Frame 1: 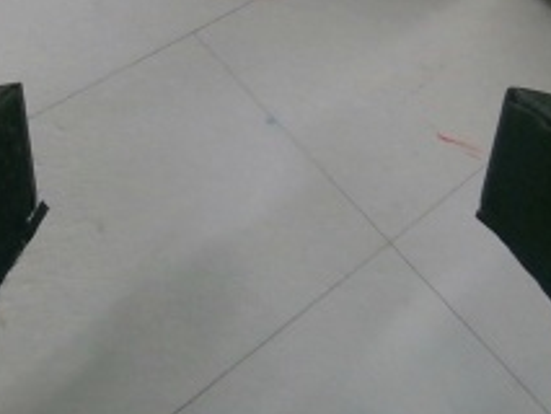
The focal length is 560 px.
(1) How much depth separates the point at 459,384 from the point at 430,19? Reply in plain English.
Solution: Looks like 2.1in.
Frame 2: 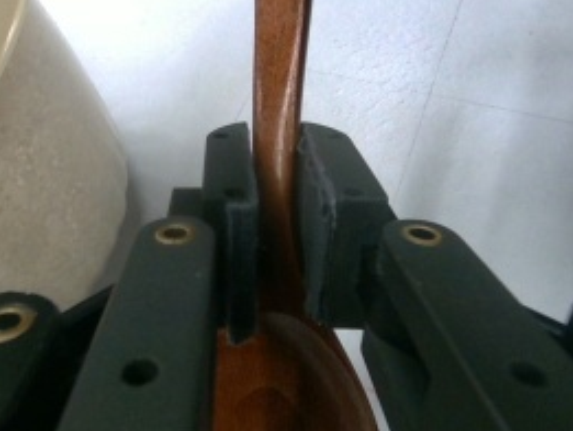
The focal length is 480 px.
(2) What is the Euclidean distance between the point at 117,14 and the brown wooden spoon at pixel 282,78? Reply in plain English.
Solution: Straight line: 10.3in.
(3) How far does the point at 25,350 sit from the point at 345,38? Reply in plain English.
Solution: That's roughly 10.1in.
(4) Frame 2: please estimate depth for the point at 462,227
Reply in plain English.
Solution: It's roughly 8.6in from the lens.
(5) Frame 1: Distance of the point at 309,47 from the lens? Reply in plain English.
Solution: That's 7.4in.
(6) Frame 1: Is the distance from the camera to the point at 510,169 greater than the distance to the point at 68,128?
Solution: nope
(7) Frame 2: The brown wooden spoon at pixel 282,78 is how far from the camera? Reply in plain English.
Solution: I'd estimate 3.9in.
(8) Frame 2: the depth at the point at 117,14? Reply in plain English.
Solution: The point at 117,14 sits about 12.2in away.
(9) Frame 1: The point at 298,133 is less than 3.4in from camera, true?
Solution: nope
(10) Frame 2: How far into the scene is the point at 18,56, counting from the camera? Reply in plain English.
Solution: It's roughly 5.4in from the lens.
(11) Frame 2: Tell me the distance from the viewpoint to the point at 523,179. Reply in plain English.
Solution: Approximately 8.9in.
